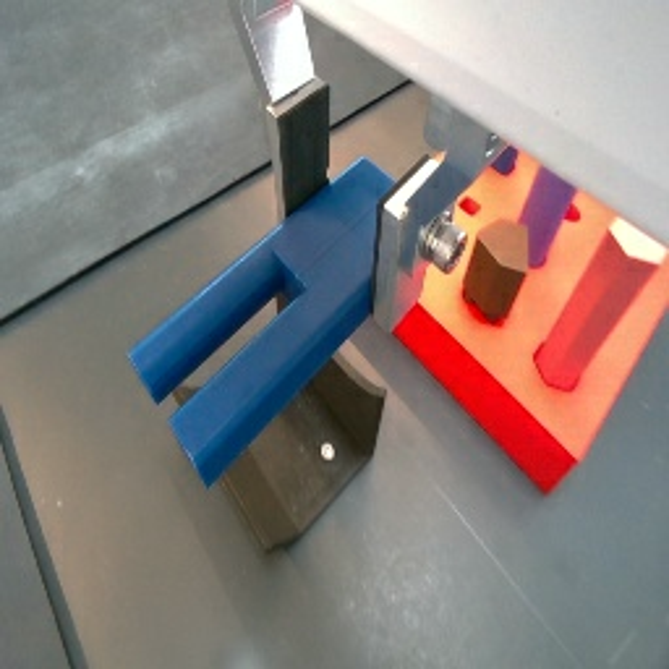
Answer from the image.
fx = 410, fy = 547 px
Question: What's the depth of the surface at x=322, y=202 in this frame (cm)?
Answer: 14.4 centimeters.

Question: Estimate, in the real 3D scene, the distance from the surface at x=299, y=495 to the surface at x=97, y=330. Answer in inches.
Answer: 8.9 inches.

